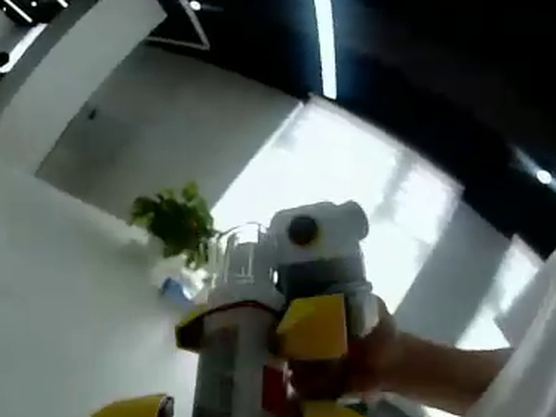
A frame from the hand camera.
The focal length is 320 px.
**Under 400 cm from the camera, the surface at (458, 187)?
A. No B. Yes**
B

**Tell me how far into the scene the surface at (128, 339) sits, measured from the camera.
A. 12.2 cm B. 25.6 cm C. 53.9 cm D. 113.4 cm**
C

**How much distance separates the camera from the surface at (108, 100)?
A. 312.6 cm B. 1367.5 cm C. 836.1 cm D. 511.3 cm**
A

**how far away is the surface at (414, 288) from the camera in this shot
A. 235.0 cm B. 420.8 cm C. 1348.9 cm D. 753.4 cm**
A

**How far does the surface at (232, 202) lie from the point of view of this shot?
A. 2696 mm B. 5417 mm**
A

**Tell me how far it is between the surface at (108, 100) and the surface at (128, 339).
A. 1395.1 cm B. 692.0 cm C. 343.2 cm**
C

